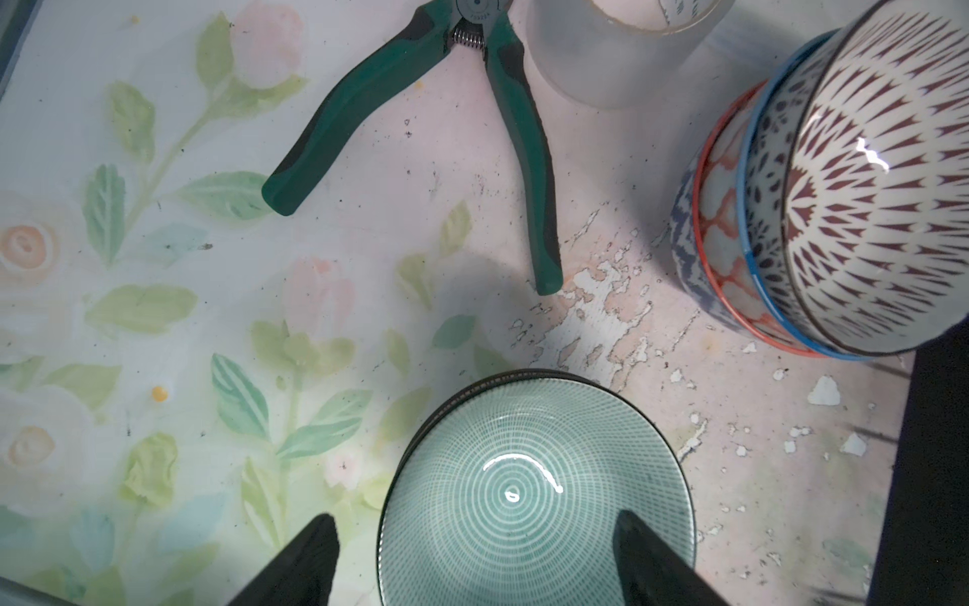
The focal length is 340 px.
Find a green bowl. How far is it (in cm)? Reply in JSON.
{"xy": [526, 463], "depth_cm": 16.4}
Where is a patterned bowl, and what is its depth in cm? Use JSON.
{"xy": [876, 203], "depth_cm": 15.6}
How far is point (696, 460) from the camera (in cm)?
20.0
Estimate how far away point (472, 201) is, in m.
0.193
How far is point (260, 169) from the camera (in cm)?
18.6
